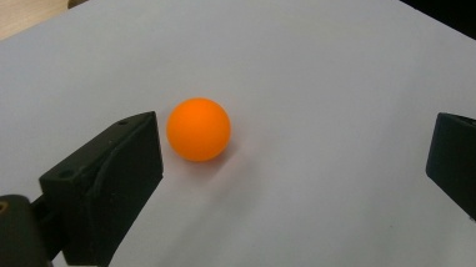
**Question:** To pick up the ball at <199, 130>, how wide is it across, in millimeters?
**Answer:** That'd be about 38 millimeters.

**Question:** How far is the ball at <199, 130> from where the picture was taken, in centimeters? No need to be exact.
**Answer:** It's roughly 16 centimeters from the lens.

